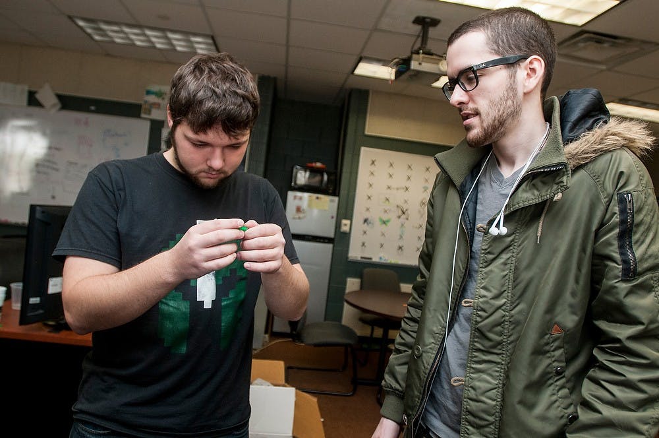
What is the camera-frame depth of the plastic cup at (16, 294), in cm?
222.5
